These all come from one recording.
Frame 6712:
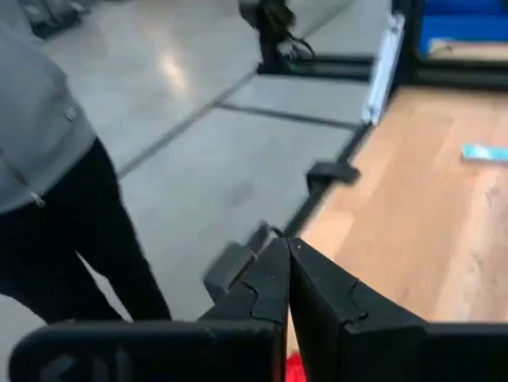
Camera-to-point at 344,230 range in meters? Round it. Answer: 0.4 m.
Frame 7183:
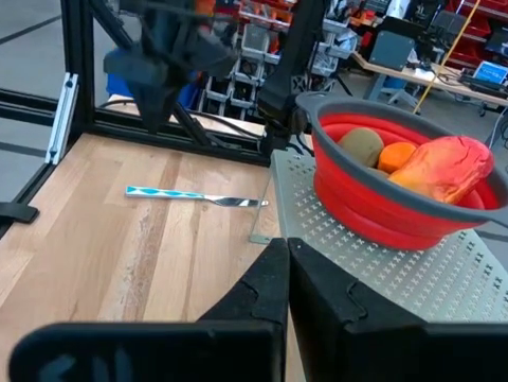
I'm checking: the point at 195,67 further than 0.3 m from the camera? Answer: Yes.
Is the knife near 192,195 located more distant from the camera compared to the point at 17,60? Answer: No.
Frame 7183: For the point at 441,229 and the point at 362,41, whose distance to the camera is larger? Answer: The point at 362,41.
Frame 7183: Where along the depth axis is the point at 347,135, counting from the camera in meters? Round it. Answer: 0.4 m.
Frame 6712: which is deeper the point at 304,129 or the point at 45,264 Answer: The point at 304,129.
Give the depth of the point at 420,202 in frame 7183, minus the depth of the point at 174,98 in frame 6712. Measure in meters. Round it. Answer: -2.5 m.
